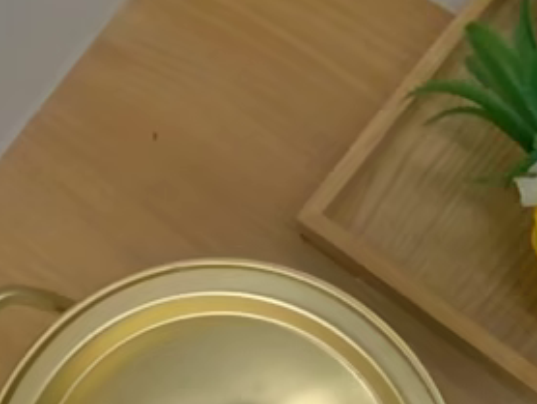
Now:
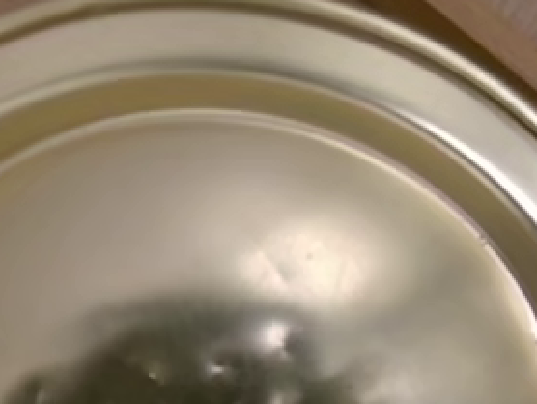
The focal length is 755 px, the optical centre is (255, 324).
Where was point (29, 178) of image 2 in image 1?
[144, 343]
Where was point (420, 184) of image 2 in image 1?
[323, 349]
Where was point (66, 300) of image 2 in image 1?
[154, 399]
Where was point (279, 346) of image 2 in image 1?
out of view
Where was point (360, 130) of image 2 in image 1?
[294, 323]
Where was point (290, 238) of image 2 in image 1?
[260, 372]
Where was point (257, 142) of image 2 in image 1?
[248, 328]
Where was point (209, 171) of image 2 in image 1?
[225, 341]
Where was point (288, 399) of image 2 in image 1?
out of view
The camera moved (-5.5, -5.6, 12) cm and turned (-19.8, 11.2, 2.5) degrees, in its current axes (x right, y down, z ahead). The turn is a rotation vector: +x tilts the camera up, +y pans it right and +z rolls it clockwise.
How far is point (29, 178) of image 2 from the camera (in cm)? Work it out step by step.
Same point in image 1: (144, 343)
Lens distortion: small
Corrected for the turn = (144, 343) rotated by (19.8, -11.2, -2.5) degrees = (-30, 76)
Disparity in y = 76 - 178 = -102 px
Pixels from centre = 76 - 324 = -248 px
Depth = (focal length * move down - pixels from centre * move ahead) / disparity = (755 * (-5.6) - (-248) * 12) / (-102) = (-4228 - (-2976)) / (-102) = -1252 / (-102) = 12.3 cm
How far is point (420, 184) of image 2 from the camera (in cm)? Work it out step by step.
Same point in image 1: (323, 349)
Lens distortion: small
Corrected for the turn = (323, 349) rotated by (19.8, -11.2, -2.5) degrees = (168, 79)
Disparity in x = 168 - 420 = -252 px
Pixels from centre = 168 - 255 = -87 px
Depth = (focal length * move right - pixels from centre * move ahead) / disparity = (755 * (-5.5) - (-87) * 12) / (-252) = (-4152.5 - (-1044)) / (-252) = -3108.5 / (-252) = 12.3 cm
